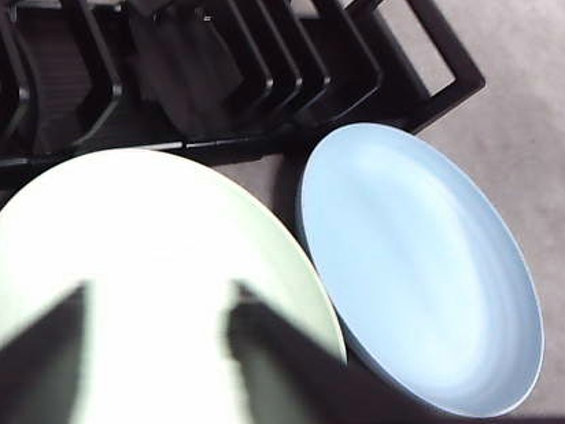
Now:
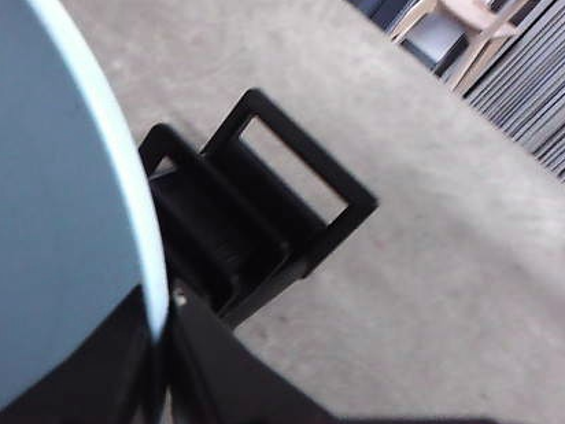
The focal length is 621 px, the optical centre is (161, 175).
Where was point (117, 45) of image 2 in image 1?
out of view
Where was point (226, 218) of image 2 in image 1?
[339, 47]
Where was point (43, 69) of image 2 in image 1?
out of view
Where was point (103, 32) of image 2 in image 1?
out of view
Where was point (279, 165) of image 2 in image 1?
[409, 53]
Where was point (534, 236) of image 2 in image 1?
out of view
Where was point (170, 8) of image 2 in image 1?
out of view
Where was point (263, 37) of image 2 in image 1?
out of view
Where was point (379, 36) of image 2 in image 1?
out of view
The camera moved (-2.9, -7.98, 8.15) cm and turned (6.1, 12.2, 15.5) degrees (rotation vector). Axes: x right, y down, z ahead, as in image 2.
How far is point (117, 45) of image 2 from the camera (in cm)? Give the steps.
Same point in image 1: out of view, so can't triangulate
Estimated depth ≈ 55.3 cm
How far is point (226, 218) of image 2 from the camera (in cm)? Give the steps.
Same point in image 1: (339, 47)
Lens distortion: small
With the camera's turn undone = (339, 47) rotated by (-6.1, -12.2, -15.5) degrees = (172, 94)
Shift in y = 94 − 218 = -124 px
Pixels from centre = 94 − 175 = -81 px
Depth = (focal length × move down − pixels from centre × move ahead) ÷ shift = (621 × (-7.98) − (-81) × 8.15) ÷ (-124) = (-4955.58 − (-660.15)) ÷ (-124) = -4295.43 ÷ (-124) = 34.6 cm
